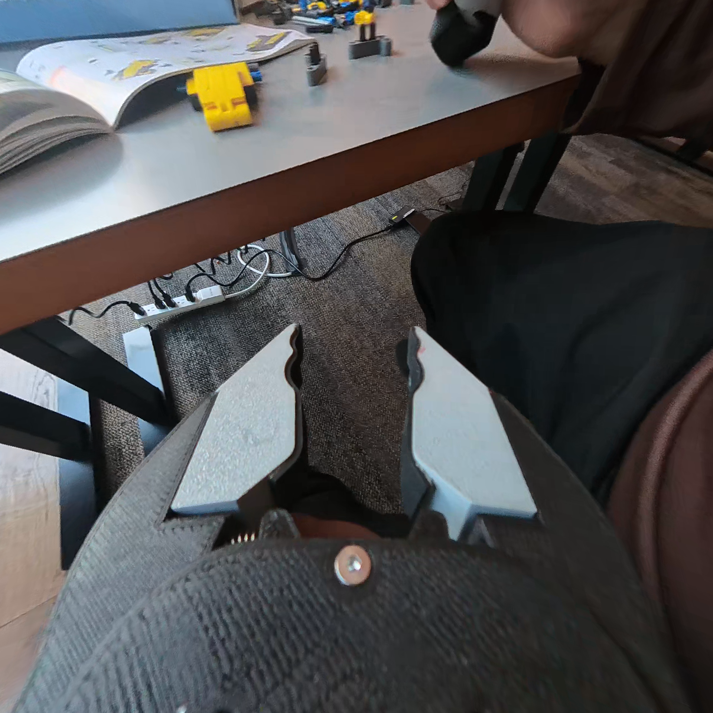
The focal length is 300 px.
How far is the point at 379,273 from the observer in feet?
3.41

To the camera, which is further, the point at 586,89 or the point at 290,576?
the point at 586,89

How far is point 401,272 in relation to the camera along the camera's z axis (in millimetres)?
1040

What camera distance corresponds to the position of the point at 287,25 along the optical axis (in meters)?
0.27

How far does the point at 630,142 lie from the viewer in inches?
55.87

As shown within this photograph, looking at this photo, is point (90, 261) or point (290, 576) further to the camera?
point (90, 261)

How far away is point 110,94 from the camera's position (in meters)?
0.18

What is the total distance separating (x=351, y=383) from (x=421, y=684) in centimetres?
79.8

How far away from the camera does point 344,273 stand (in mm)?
1045

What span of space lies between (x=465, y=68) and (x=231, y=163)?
0.18 metres

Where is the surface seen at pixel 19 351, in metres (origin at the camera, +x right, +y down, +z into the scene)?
(-0.535, -0.007, 0.474)

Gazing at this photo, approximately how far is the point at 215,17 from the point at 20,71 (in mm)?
155

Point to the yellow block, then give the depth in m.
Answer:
(221,96), 0.168 m

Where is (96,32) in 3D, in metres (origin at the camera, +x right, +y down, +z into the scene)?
(-0.220, -0.274, 0.253)

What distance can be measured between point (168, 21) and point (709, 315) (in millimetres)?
466

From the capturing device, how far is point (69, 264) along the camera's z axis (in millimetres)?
133

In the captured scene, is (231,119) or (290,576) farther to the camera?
(231,119)

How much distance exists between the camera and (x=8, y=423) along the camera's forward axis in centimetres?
57.4
